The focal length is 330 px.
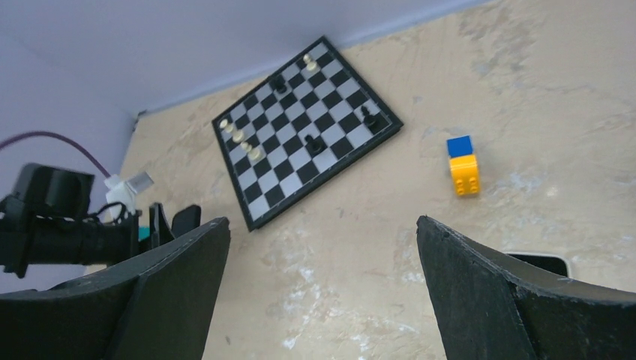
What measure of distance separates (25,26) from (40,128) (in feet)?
0.72

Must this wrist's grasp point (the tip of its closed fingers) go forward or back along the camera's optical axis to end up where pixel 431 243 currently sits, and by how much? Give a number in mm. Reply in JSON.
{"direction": "back", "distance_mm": 20}

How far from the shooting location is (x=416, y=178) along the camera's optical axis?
0.49 m

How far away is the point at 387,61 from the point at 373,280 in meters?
0.41

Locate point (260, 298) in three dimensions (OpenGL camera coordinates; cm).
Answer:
(-10.2, -18.2, -52.1)

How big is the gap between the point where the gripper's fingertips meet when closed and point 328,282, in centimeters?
35.7

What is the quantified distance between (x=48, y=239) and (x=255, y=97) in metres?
0.45

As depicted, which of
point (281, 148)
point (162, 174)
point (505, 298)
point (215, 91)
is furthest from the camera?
point (215, 91)

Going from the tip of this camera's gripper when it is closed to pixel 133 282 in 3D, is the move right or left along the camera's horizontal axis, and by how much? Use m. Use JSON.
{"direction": "left", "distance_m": 0.044}

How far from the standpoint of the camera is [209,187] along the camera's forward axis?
677mm

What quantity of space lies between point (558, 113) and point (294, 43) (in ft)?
1.71

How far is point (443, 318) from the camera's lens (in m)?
0.11

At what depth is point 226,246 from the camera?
14.5 centimetres

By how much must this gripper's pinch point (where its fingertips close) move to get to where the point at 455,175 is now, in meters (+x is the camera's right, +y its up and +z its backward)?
(0.170, 0.037, -0.267)

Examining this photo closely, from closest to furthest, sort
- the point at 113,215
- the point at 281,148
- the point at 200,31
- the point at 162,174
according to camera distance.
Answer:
the point at 113,215 < the point at 281,148 < the point at 200,31 < the point at 162,174

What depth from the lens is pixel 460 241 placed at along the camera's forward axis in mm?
108

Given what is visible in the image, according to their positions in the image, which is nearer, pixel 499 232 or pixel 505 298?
pixel 505 298

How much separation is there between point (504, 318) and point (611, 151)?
1.504 feet

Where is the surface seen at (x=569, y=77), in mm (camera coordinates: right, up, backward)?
(352, 153, -460)

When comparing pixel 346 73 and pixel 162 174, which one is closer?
pixel 346 73

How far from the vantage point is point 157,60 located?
0.77m

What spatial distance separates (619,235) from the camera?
1.194 feet

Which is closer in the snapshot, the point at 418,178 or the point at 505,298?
the point at 505,298

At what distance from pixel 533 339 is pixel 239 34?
0.76 m

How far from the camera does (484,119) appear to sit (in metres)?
0.49

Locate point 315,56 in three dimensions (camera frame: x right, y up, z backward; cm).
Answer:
(-1.8, 26.7, -67.8)

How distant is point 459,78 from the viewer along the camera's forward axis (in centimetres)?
53.6
